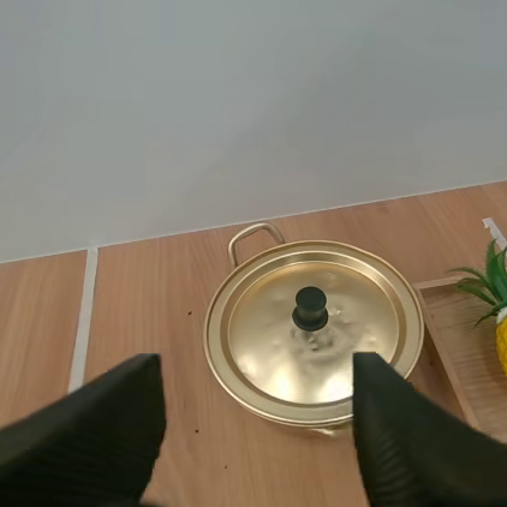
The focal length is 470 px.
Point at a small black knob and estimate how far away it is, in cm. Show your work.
Pixel: (311, 316)
Endpoints: (309, 286), (309, 330)
Span in the image = 330 − 286 = 44 px
True span ≈ 3.4 cm
Depth = focal length × true span ÷ span in the image = 470 × 3.4 ÷ 44 = 36.3 cm
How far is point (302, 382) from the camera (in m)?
0.33
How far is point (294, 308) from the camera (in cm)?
36.7
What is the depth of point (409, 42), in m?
0.42
